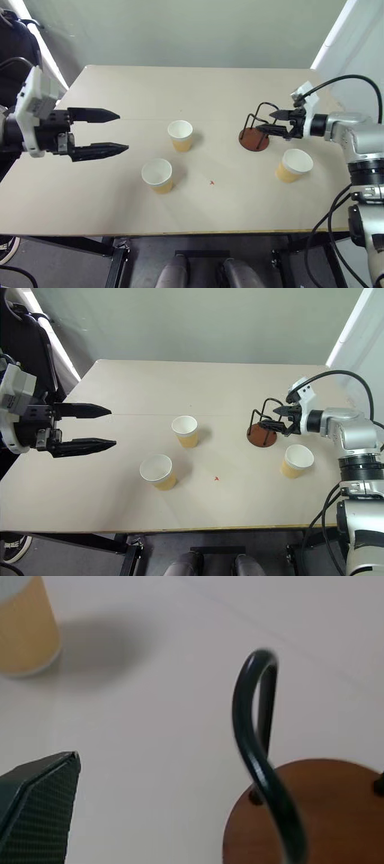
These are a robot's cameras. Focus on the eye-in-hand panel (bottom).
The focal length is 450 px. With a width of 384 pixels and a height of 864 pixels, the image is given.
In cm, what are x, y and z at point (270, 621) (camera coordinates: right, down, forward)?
(5.5, -6.9, 31.0)

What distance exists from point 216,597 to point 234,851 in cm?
19.4

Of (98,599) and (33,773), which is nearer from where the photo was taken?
(33,773)

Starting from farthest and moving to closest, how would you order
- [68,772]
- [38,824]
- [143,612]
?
[143,612], [68,772], [38,824]

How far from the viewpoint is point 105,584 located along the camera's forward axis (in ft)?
1.15

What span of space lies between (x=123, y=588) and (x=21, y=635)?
9.7 cm

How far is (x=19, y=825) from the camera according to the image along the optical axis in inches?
2.70

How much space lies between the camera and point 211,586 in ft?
1.11

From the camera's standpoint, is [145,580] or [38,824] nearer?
[38,824]

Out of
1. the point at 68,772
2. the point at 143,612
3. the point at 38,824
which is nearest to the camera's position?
the point at 38,824

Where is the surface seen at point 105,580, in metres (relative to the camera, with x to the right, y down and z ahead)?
(-0.069, -0.112, 0.352)

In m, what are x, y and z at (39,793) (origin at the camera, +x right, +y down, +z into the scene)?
(-0.027, 0.013, 0.077)

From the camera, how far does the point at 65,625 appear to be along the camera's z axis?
32.5cm

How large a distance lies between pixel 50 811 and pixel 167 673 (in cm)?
21.3

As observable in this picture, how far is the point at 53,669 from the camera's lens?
0.30m

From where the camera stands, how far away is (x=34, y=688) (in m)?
0.29

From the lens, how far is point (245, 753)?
114 millimetres

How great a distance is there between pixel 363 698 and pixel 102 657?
0.17 m

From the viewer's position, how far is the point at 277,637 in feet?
0.98

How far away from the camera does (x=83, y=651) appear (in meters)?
0.31

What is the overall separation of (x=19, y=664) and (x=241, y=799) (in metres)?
0.17
